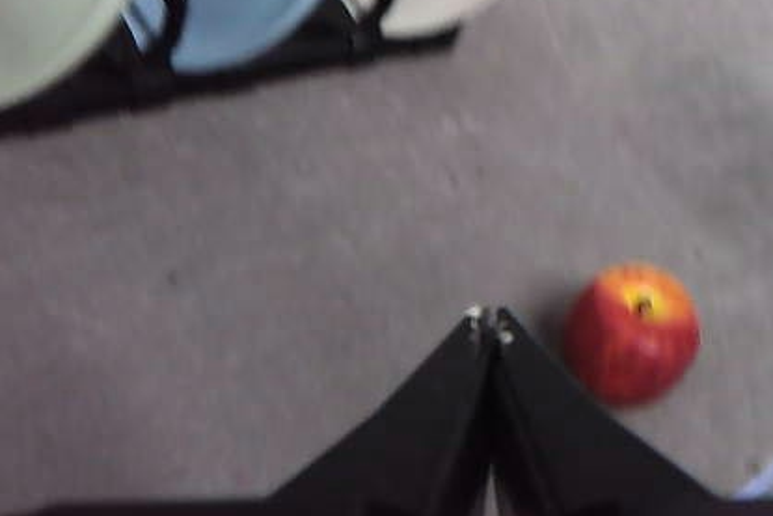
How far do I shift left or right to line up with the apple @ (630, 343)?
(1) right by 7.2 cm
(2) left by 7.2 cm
1
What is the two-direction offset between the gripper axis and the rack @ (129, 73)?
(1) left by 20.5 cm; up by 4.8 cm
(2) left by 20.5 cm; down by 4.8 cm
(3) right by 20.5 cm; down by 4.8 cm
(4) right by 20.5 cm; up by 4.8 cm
2
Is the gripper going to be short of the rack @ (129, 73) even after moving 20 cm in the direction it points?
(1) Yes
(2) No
1
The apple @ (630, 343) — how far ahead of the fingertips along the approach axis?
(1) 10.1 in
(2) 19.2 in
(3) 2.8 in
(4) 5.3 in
1
